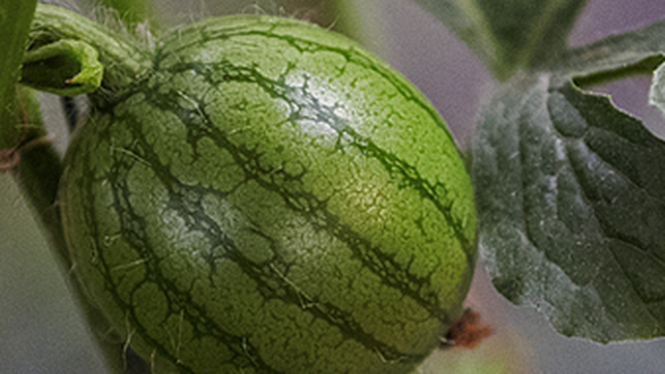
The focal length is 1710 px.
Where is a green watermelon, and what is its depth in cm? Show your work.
Position in the image: (270, 217)
Opposite edges: (93, 115), (451, 319)
Apparent size = sqrt((451 - 93)^2 + (319 - 115)^2) = 412 px
True size: about 5.0 cm
Depth = focal length * true size / apparent size = 1710 * 5.0 / 412 = 20.8 cm
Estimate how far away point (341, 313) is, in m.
0.21
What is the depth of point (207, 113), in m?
0.21
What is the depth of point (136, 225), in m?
0.20
